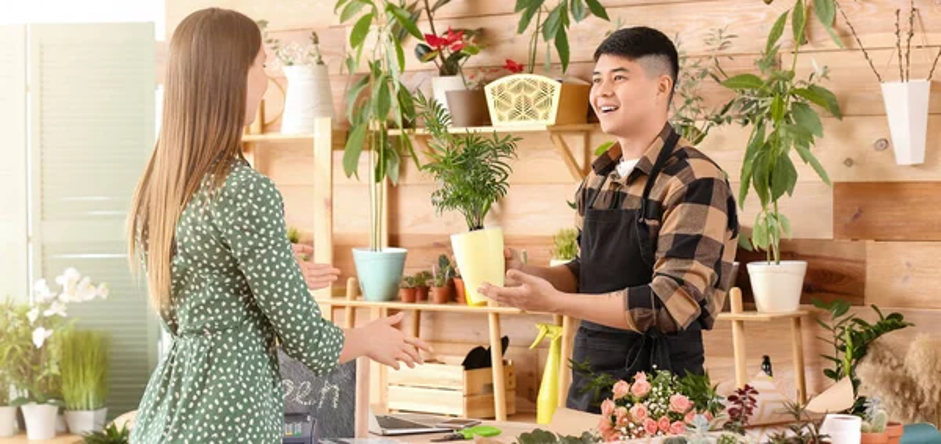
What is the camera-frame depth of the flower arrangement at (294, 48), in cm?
461.3
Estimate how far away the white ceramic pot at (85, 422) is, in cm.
489.5
